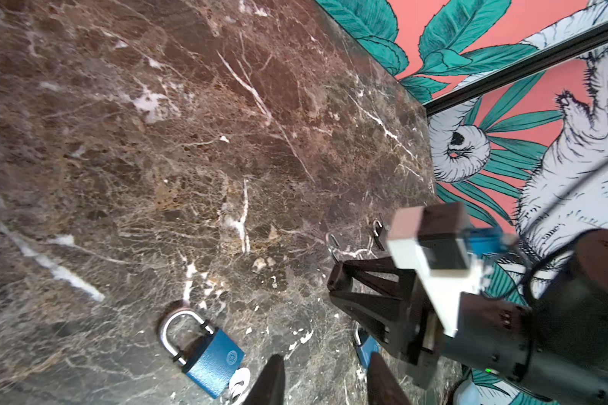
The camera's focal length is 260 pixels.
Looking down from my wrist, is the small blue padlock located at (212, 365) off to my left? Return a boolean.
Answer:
True
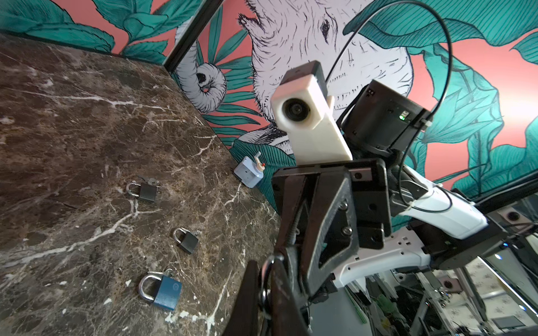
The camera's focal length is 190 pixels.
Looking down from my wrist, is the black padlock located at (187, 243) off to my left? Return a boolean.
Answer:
True
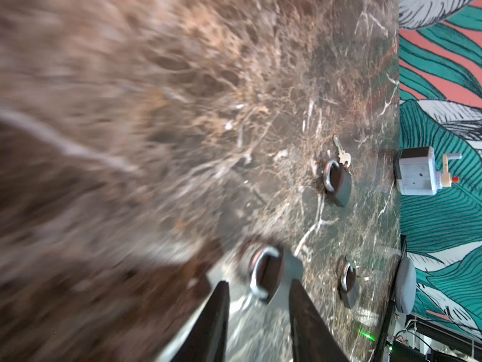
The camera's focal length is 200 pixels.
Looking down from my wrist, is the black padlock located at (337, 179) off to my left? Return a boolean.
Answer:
False
